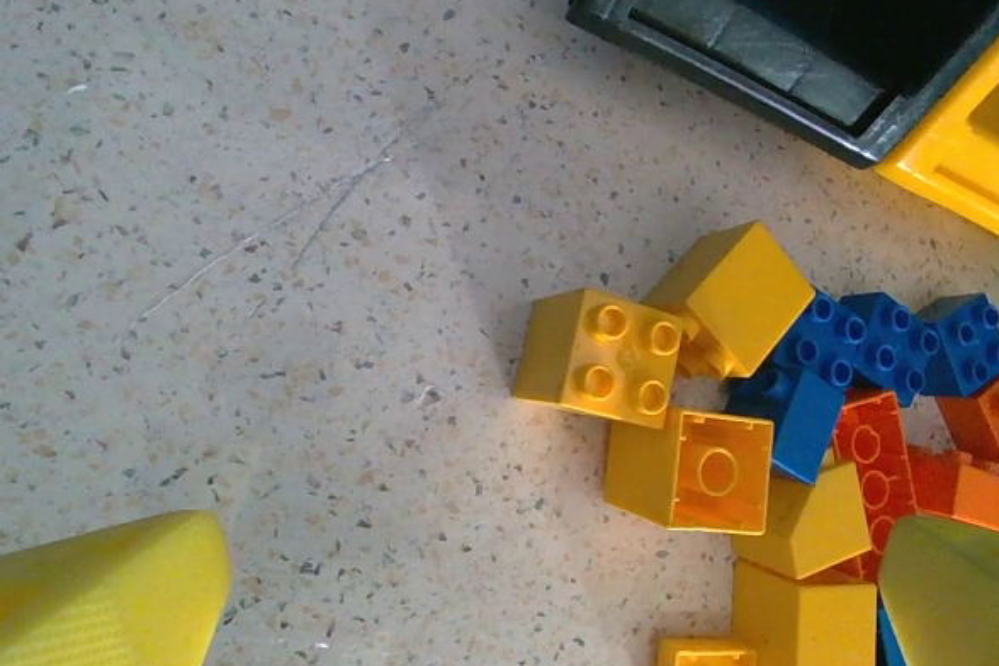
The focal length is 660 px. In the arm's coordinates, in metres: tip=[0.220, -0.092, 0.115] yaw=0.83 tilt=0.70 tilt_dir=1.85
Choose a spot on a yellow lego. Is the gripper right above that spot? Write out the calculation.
Yellow lego: at (602, 352)
Spot straight below the gripper: (406, 460)
Gap right in the picture ≈ 0.042 m
Gap up in the picture ≈ 0.031 m
Picture right, in the arm's axes = (cos(yaw), sin(yaw)) = (cos(0.83), sin(0.83)) = (0.675, 0.738)
Picture up, in the arm's axes = (-sin(yaw), cos(yaw)) = (-0.738, 0.675)
Move = gap right · picture right + gap up · picture up = 0.042 · (0.675, 0.738) + 0.031 · (-0.738, 0.675) = (0.005, 0.052) m
Target = tip + move = (0.220, -0.092) + (0.005, 0.052) = (0.225, -0.040) m
Length of the move = √(0.005² + 0.052²) = 0.052 m
Lined up (within 0.02 m)? 0.052 ≥ 0.02, so no
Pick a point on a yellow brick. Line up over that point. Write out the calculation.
Yellow brick: at (818, 527)
Spot straight below the gripper: (406, 460)
Gap right in the picture ≈ 0.121 m
Gap up in the picture ≈ -0.021 m
Picture right, in the arm's axes = (cos(yaw), sin(yaw)) = (cos(0.83), sin(0.83)) = (0.675, 0.738)
Picture up, in the arm's axes = (-sin(yaw), cos(yaw)) = (-0.738, 0.675)
Move = gap right · picture right + gap up · picture up = 0.121 · (0.675, 0.738) + (-0.021) · (-0.738, 0.675) = (0.097, 0.075) m
Target = tip + move = (0.220, -0.092) + (0.097, 0.075) = (0.317, -0.017) m
Length of the move = √(0.097² + 0.075²) = 0.123 m
Lined up already (within 0.02 m)? 0.123 ≥ 0.02, so no
